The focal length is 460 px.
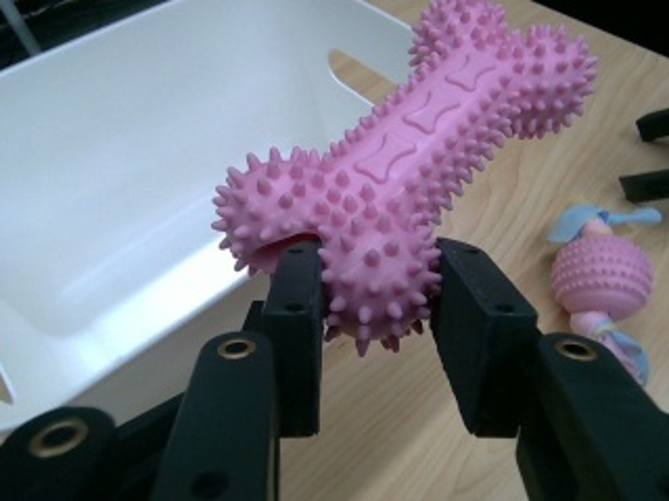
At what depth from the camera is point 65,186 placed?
28.2 cm

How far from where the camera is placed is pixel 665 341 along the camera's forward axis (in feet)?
0.979

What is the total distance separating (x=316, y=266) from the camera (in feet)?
0.277

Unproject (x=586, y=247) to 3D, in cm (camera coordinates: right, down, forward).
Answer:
(15.7, -0.2, 28.2)

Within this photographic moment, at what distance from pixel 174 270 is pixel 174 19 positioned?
16.5cm

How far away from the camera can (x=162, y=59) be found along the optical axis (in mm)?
276

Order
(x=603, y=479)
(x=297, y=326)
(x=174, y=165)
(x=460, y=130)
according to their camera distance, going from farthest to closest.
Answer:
(x=174, y=165), (x=460, y=130), (x=297, y=326), (x=603, y=479)

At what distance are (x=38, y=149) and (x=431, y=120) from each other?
0.825 ft

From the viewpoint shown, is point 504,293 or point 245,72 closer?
point 504,293

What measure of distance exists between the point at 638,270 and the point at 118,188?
336 mm

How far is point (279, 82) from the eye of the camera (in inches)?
13.24

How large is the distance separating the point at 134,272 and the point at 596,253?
309mm

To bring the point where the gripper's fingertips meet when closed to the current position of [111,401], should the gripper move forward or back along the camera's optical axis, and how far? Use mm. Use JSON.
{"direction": "forward", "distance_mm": 42}

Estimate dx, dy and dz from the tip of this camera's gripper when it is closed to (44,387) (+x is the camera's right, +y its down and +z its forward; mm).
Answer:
(-158, 62, 117)

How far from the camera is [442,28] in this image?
12.3 cm

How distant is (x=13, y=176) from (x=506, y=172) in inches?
13.85

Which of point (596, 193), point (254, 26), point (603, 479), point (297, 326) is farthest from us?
point (596, 193)

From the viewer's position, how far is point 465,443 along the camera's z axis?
0.267 meters

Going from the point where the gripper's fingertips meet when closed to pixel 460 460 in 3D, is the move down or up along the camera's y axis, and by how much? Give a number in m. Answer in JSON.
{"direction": "down", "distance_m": 0.114}

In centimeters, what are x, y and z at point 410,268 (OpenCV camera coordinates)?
(1.4, 0.3, 8.6)

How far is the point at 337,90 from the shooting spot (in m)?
0.320

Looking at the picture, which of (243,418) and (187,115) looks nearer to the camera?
(243,418)

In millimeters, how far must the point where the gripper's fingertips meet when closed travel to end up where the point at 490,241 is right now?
255

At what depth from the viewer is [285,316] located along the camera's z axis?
71mm

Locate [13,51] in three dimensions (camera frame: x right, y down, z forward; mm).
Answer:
(-1177, -733, 1652)

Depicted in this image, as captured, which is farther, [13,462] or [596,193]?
[596,193]
